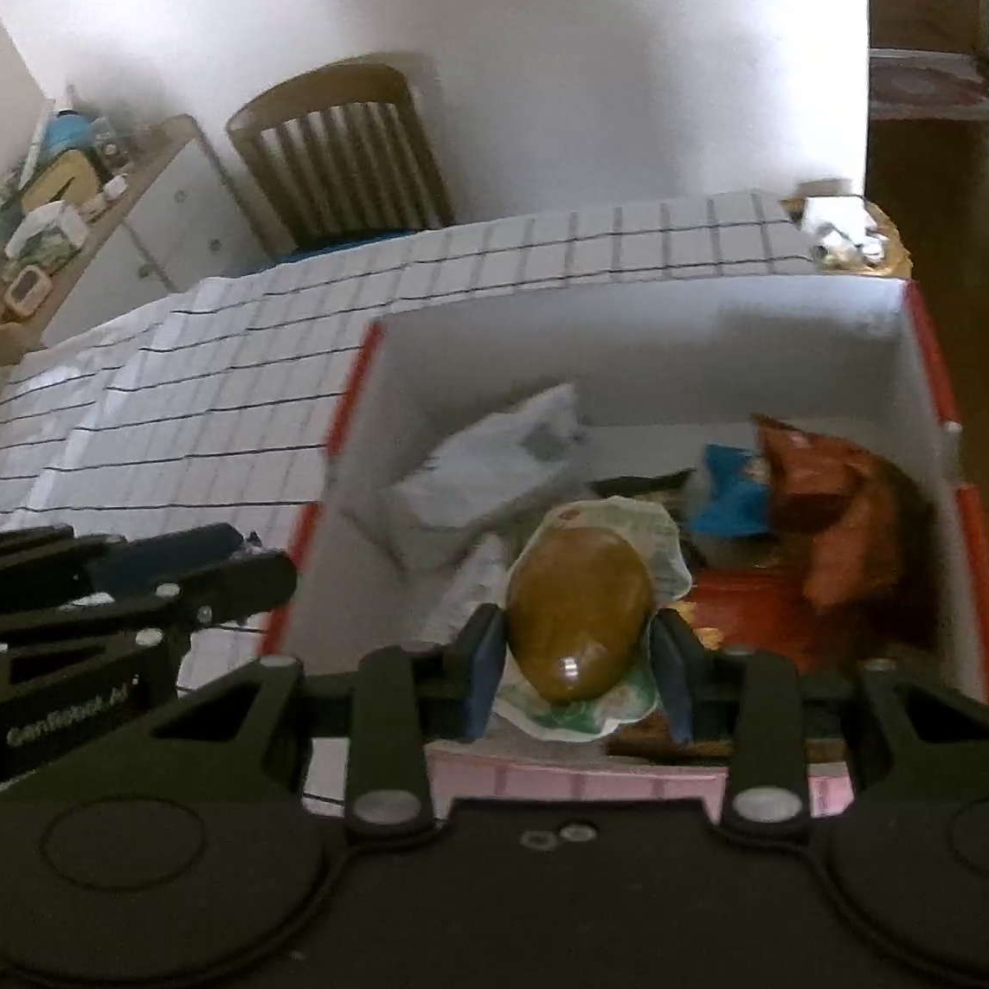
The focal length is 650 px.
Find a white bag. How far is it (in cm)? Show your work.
Position in the image: (514, 461)
Edge pixels: (393, 534), (578, 425)
Apparent size = sqrt((578 - 393)^2 + (534 - 425)^2) = 215 px
Physical size: about 11.5 cm
Distance from the camera = focal length * physical size / apparent size = 650 * 11.5 / 215 = 34.8 cm
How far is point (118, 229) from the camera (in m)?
0.845
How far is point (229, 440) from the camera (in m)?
0.469
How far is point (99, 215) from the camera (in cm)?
87.3
